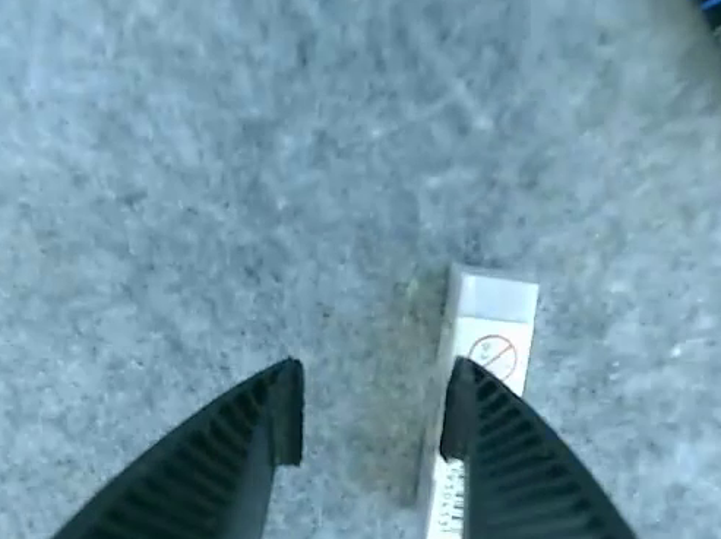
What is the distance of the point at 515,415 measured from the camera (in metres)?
0.11

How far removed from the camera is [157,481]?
0.09 m

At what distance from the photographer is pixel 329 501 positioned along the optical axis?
0.497 ft

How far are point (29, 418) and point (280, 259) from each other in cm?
6.5

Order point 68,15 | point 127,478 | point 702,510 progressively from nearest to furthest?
1. point 127,478
2. point 68,15
3. point 702,510

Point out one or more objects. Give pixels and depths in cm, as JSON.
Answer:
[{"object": "small white labelled block", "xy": [487, 339], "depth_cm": 12.9}]

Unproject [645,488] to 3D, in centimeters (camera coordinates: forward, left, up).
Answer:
(15.3, -6.5, -5.0)

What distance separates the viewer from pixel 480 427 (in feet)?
0.35

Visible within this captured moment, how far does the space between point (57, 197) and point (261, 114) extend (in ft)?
0.15

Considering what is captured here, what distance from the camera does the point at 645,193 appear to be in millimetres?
142

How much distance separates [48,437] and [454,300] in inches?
3.69

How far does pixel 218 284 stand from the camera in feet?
0.46

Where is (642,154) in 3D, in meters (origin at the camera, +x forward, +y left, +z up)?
(0.140, -0.060, 0.024)

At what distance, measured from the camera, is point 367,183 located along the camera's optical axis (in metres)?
0.14

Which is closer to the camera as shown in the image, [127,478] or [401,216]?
[127,478]

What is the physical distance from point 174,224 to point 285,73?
0.128ft

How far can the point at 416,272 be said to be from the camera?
5.61 inches

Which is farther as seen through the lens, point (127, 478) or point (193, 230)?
point (193, 230)
